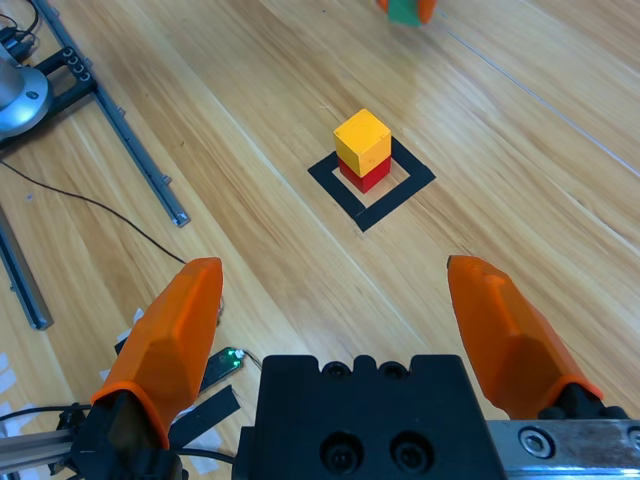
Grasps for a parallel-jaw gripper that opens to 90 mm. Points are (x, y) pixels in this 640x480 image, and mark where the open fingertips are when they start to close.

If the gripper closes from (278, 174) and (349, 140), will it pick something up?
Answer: No

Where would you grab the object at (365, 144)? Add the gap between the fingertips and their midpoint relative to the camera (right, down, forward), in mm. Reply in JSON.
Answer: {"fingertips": [[340, 119], [384, 183]], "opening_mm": 88, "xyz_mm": [42, -99, 396]}

